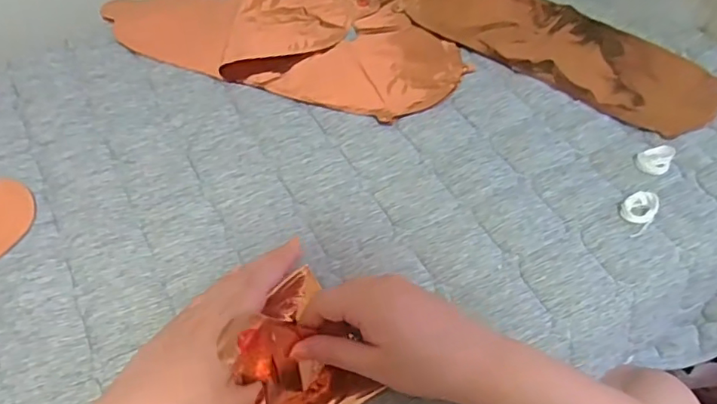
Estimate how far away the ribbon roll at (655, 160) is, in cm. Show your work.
Edge pixels: (634, 158), (673, 158)
Physical size: about 3.5 cm
Apparent size = 673 - 634 = 39 px
Focal length: about 540 px
Depth = focal length * physical size / apparent size = 540 * 3.5 / 39 = 48.5 cm
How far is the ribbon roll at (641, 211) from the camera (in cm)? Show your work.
Edge pixels: (621, 218), (658, 197)
Physical size: about 3.6 cm
Apparent size = sqrt((658 - 621)^2 + (218 - 197)^2) = 43 px
Depth = focal length * physical size / apparent size = 540 * 3.6 / 43 = 45.2 cm
